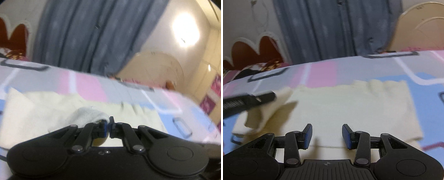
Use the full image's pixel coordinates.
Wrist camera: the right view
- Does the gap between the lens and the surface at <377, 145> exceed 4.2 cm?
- yep
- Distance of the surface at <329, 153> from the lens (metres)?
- 0.175 m
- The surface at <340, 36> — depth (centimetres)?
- 118.0 cm
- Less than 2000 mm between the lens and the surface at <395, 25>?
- yep
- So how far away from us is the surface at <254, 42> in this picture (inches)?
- 47.0 in
